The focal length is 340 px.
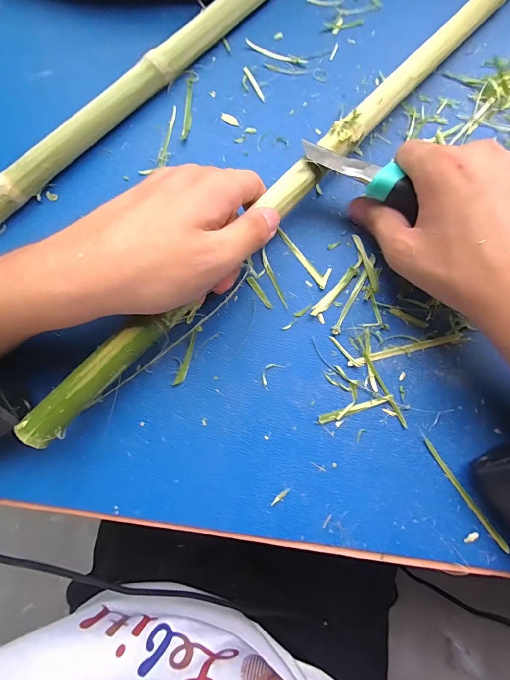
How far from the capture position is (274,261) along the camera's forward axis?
0.828ft

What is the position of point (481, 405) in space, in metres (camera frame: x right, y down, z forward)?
(0.154, 0.044, 0.234)

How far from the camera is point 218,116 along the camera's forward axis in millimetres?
272

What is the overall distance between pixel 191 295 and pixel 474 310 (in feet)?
0.518

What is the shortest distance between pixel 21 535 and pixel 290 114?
3.898ft

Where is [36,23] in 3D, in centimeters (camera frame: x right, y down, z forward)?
(-19.0, -27.7, 29.0)

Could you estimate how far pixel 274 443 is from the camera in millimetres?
234

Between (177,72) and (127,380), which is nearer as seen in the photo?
(127,380)

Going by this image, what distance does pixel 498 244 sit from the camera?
0.179 meters

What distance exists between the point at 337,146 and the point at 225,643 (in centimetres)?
43.1

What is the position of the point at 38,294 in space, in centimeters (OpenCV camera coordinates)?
(-10.5, -2.3, 16.8)

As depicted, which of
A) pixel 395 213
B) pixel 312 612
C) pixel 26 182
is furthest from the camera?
pixel 312 612

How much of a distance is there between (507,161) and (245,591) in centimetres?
52.0

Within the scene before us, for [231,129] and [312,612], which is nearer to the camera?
[231,129]

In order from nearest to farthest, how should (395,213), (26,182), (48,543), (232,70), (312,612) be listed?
1. (395,213)
2. (26,182)
3. (232,70)
4. (312,612)
5. (48,543)

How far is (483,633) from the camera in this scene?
986 millimetres

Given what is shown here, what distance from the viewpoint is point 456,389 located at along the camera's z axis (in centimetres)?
23.6

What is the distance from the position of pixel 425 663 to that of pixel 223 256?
1306 mm

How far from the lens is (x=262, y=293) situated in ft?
0.816

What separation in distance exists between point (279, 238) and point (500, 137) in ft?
0.648

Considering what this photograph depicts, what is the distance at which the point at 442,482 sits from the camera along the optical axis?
22.8 centimetres

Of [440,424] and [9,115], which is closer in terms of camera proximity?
[440,424]

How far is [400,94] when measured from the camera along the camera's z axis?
0.247m
